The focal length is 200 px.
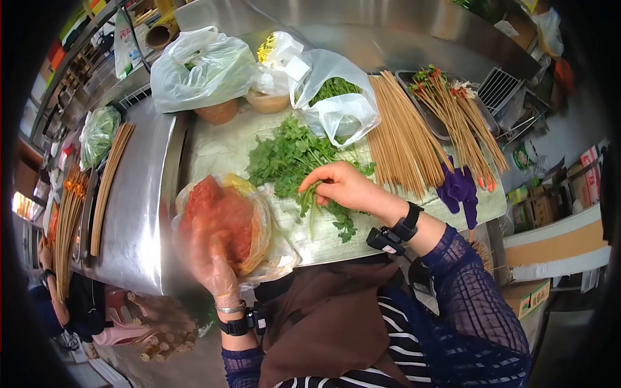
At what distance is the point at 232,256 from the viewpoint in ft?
1.108

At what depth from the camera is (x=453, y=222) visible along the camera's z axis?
40.8 centimetres

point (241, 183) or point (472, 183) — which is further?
point (472, 183)

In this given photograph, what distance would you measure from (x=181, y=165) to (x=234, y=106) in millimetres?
224

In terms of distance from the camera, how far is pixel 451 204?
41.0 cm

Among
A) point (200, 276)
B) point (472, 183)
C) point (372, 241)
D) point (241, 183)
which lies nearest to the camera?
point (200, 276)

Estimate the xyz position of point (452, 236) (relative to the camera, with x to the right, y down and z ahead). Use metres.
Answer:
(0.222, 0.064, 0.257)

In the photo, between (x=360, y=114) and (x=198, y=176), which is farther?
(x=198, y=176)

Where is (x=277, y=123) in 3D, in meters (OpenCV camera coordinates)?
(-0.100, -0.195, 0.496)

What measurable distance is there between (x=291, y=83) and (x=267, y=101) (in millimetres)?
92

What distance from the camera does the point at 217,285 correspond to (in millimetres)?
259

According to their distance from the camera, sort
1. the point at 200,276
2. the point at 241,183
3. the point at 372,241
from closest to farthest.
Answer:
the point at 200,276
the point at 372,241
the point at 241,183

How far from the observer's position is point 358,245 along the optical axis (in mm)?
404

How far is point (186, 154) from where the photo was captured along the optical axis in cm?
47.0

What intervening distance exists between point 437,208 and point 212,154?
1.957 ft

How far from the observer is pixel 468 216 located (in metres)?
0.404

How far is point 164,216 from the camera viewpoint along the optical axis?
0.322 metres

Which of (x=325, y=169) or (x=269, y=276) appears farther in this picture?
(x=269, y=276)

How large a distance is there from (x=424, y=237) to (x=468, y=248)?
0.312 feet

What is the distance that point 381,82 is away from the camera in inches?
21.04

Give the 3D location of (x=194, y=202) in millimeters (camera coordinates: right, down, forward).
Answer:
(-243, 12, 350)

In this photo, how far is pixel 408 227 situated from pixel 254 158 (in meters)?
0.338

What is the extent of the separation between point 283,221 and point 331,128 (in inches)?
9.05
